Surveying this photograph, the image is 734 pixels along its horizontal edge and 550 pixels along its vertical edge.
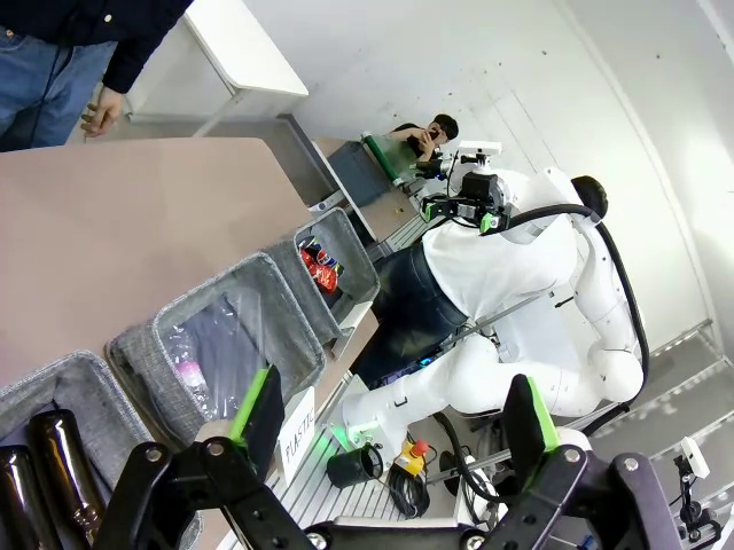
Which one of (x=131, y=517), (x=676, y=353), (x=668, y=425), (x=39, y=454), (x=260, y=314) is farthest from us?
(x=676, y=353)

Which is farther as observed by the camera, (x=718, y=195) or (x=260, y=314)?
(x=718, y=195)

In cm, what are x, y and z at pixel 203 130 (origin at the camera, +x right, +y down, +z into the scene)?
(-65.4, -60.5, 150.5)

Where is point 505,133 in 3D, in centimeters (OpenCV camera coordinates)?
(99.5, -106.4, 275.8)

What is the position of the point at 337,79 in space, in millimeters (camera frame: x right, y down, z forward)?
(-232, -1609, 3054)

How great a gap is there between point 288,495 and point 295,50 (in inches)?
118.11

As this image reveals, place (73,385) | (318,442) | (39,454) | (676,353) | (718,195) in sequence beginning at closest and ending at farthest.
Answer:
(39,454) → (73,385) → (318,442) → (718,195) → (676,353)

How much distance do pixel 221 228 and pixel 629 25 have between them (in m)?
2.76

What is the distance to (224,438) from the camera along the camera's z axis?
0.320 feet

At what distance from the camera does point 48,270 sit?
1.359ft

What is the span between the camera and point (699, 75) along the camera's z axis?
1681 mm

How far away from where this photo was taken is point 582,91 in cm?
244.7

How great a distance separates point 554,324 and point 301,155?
2.49 m

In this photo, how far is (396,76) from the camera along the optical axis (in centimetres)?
288.6

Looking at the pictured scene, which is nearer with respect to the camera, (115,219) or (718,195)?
(115,219)

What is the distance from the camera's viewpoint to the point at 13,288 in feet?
1.18

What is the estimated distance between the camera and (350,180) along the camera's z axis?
74.68 inches

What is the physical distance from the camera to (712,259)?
2298mm

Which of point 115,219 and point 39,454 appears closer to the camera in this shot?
point 39,454

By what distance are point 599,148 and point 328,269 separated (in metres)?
2.55

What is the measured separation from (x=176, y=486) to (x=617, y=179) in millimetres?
3186

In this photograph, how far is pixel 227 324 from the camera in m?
0.64

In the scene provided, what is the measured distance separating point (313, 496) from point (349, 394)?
1.065 ft
